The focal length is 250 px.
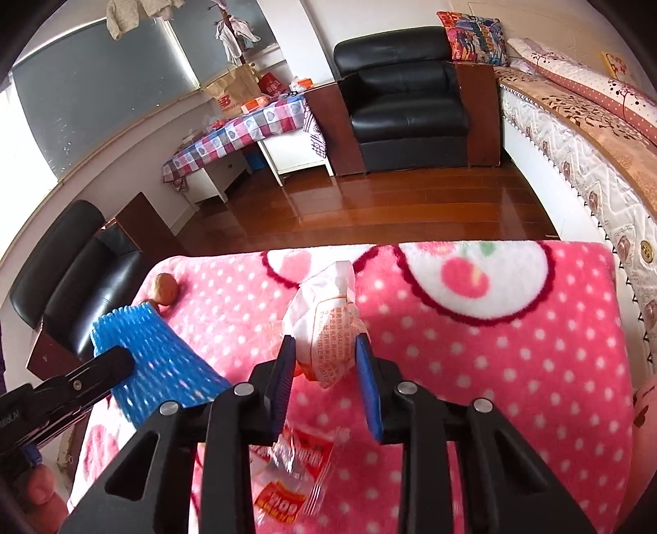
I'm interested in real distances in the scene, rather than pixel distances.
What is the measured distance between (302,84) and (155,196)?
1326 mm

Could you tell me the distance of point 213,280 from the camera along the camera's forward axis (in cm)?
24.7

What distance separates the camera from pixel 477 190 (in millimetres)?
937

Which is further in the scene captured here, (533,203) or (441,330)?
(533,203)

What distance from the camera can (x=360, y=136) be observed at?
3.561ft

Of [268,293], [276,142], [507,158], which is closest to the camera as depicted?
[268,293]

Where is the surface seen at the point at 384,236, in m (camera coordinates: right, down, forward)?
(0.228, -0.167, 0.970)

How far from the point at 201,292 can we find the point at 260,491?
20.3cm

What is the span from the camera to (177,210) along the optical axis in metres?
1.733

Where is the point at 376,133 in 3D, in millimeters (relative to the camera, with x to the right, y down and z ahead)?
(237, -692, 1044)

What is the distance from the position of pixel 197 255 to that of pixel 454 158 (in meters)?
1.524

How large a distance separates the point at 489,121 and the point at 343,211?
85.4 centimetres

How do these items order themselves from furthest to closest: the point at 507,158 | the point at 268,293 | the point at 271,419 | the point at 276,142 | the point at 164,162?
the point at 164,162 > the point at 276,142 > the point at 507,158 > the point at 268,293 > the point at 271,419

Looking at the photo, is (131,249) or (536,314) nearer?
(536,314)

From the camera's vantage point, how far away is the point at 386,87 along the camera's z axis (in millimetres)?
1150

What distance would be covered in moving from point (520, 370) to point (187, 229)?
207.4 cm

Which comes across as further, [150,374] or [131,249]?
[131,249]

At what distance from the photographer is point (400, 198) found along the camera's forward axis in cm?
108.1

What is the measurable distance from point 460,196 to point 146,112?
222.8 cm

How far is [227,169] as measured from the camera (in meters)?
1.736

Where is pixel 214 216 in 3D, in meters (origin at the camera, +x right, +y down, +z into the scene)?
(-0.821, -0.458, 1.682)

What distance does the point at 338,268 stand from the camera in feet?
0.434

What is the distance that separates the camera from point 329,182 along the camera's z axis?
4.558ft
